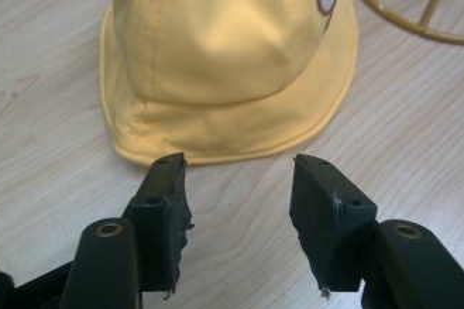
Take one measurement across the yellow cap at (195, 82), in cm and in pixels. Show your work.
Actual span: about 17.3 cm
Endpoints: (100, 82), (350, 82)
Span in the image = 350 - 100 = 250 px
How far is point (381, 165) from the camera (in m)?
0.189
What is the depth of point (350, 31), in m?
0.224
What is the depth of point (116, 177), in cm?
19.2
